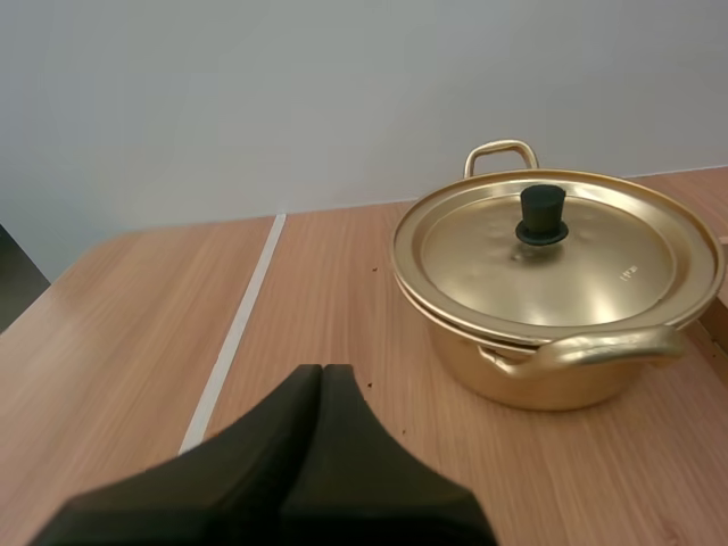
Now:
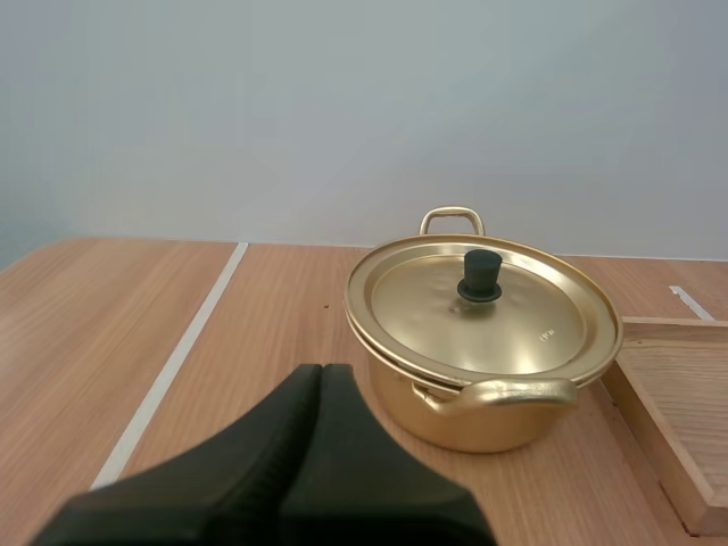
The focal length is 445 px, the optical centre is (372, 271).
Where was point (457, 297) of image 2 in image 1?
[517, 242]
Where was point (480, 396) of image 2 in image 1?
[561, 356]
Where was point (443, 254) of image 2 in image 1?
[494, 196]
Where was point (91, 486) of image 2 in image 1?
hidden
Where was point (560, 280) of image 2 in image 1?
[636, 207]
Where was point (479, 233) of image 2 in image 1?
[532, 167]
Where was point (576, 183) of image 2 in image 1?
[638, 91]
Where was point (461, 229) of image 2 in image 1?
[511, 164]
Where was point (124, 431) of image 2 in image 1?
[190, 423]
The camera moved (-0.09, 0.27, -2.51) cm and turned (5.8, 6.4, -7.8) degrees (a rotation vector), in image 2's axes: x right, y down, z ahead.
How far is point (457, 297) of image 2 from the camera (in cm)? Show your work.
In image 1: (517, 242)
Lens distortion: small
Corrected for the turn = (517, 242) rotated by (-5.8, -6.4, 7.8) degrees = (463, 303)
Parallax in x = 463 - 457 = 6 px, too small to triangulate
Estimated depth ≈ 27.7 cm
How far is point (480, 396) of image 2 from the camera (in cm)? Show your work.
In image 1: (561, 356)
Lens distortion: small
Corrected for the turn = (561, 356) rotated by (-5.8, -6.4, 7.8) degrees = (493, 421)
Parallax in y = 421 - 396 = 25 px
Pixels from centre = 421 - 271 = 150 px
Depth = (focal length × move down - pixels from centre × move ahead) / parallax = (445 × 0.27 - 150 × (-2.51)) / 25 = (120.15 - (-376.5)) / 25 = 496.65 / 25 = 19.9 cm
